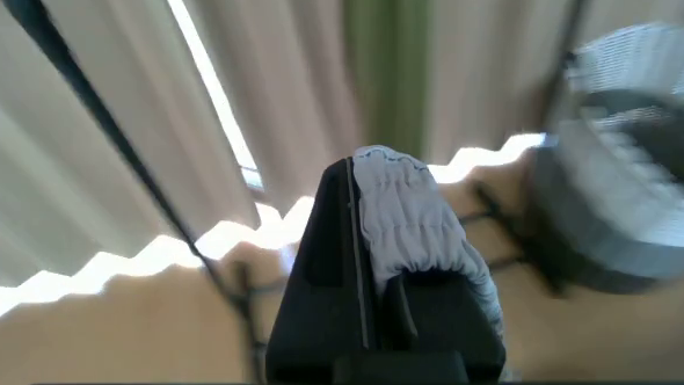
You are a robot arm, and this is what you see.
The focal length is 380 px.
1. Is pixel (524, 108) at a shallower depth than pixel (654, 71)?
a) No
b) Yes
a
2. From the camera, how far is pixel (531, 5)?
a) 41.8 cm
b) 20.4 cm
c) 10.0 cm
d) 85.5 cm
d
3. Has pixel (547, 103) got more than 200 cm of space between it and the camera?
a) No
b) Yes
a
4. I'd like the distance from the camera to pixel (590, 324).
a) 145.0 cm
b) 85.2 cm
b
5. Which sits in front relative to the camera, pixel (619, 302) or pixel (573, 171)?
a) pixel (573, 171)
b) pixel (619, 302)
a
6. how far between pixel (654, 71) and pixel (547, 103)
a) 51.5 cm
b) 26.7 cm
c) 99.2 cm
b
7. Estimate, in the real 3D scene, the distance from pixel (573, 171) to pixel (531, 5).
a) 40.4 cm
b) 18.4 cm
a
